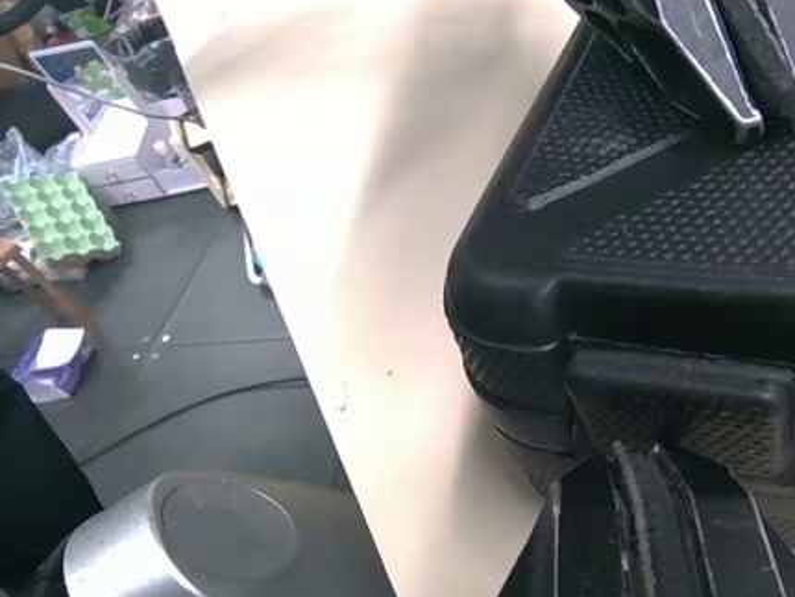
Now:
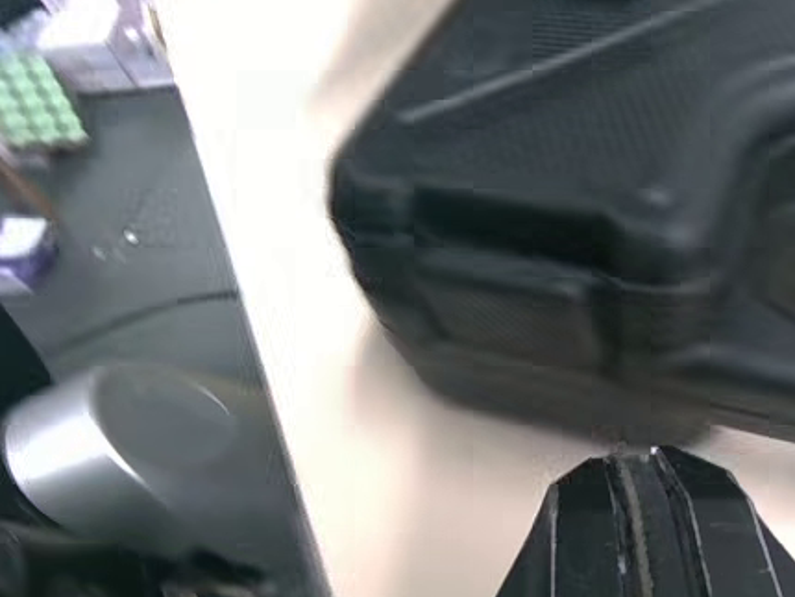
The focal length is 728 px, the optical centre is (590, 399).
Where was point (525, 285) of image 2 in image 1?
[704, 390]
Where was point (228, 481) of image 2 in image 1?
[294, 594]
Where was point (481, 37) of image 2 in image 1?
[603, 109]
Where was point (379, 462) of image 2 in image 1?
hidden
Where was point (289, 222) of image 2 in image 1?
[365, 324]
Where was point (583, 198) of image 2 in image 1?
[779, 284]
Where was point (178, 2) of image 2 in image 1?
[224, 108]
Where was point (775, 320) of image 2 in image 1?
out of view
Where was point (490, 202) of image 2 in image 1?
[660, 296]
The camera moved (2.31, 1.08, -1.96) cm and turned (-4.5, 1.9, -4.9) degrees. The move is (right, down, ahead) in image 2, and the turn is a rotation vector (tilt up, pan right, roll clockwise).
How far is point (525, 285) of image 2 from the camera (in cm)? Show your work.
Match in image 1: (704, 390)
Lens distortion: small
With the camera's turn undone = (704, 390) rotated by (4.5, -1.9, 4.9) degrees = (683, 342)
Disparity in x = 683 - 525 = 158 px
Pixels from centre = 683 - 590 = 93 px
Depth = (focal length * move right - pixels from centre * move ahead) / disparity = (728 * 2.31 - 93 * (-1.96)) / 158 = (1681.68 - (-182.28)) / 158 = 1863.96 / 158 = 11.8 cm
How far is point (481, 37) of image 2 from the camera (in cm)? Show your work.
Match in image 1: (603, 109)
Lens distortion: small
With the camera's turn undone = (603, 109) rotated by (4.5, -1.9, 4.9) degrees = (607, 42)
Disparity in x = 607 - 481 = 126 px
Pixels from centre = 607 - 590 = 17 px
Depth = (focal length * move right - pixels from centre * move ahead) / disparity = (728 * 2.31 - 17 * (-1.96)) / 126 = (1681.68 - (-33.32)) / 126 = 1715 / 126 = 13.6 cm
